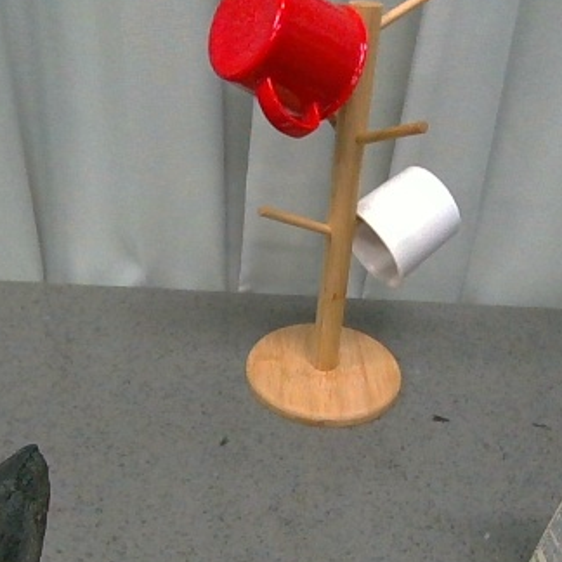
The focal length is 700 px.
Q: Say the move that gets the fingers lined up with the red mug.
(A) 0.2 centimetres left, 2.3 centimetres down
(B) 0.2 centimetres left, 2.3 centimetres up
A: (B)
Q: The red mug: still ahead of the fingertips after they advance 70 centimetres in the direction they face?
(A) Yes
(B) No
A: (B)
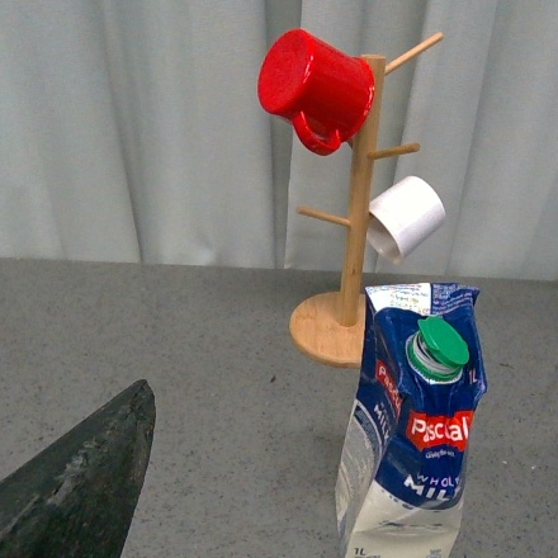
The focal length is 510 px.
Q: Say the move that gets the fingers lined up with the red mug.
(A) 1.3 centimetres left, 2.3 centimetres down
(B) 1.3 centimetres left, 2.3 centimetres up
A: (B)
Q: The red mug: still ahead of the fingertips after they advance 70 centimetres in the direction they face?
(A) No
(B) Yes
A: (A)
